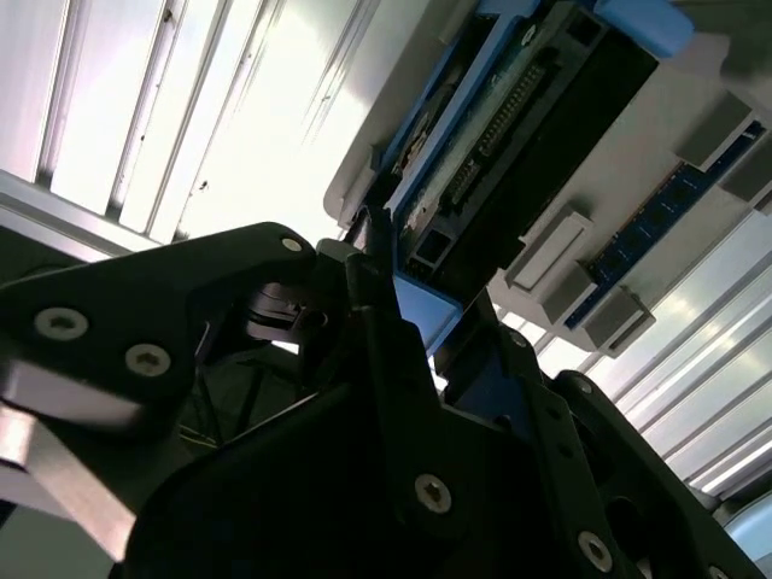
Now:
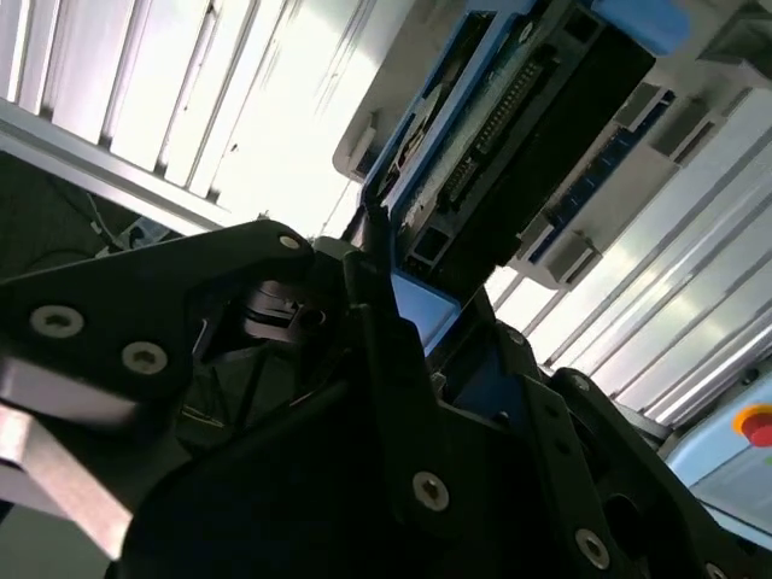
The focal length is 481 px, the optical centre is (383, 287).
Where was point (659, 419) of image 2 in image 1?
[706, 488]
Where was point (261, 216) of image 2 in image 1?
hidden
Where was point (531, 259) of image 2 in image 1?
[568, 323]
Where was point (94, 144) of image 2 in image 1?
[30, 182]
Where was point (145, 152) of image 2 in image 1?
[93, 193]
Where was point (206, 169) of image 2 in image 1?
[170, 211]
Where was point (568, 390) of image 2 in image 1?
on the gripper
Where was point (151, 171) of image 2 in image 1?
[102, 215]
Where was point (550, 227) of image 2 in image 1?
[593, 285]
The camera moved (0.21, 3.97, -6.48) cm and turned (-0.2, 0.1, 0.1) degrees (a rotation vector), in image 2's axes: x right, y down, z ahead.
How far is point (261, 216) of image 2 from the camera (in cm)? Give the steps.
Same point in image 1: hidden, so can't triangulate
Estimated depth ≈ 36.6 cm
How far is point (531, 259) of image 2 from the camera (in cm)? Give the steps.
Same point in image 1: (568, 323)
Lens distortion: small
Without the rotation = (568, 323) rotated by (0.2, -0.1, -0.1) degrees = (567, 321)
Disparity in y = 321 - 259 = 62 px
Pixels from centre = 321 - 287 = 34 px
Depth = (focal length * move down - pixels from centre * move ahead) / disparity = (481 * 3.97 - 34 * (-6.48)) / 62 = (1909.57 - (-220.32)) / 62 = 2129.89 / 62 = 34.4 cm
